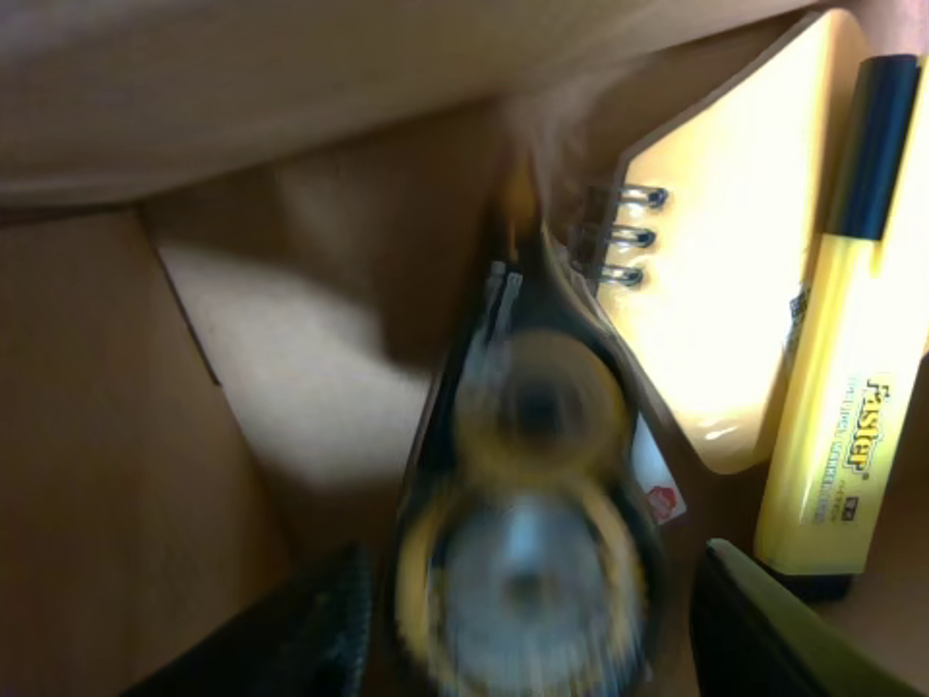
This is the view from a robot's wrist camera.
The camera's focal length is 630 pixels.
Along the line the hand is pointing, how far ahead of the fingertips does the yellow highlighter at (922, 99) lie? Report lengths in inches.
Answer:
2.0 inches.
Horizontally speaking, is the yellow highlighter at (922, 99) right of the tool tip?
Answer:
Yes.
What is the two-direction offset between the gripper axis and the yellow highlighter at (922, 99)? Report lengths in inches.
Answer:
Right 2.9 inches and up 2.5 inches.
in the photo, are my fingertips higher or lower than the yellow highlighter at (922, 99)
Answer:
Lower.
